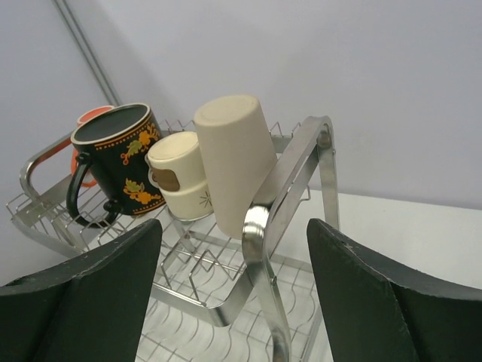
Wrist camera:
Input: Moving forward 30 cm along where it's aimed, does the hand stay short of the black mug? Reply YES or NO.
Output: NO
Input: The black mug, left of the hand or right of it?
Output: left
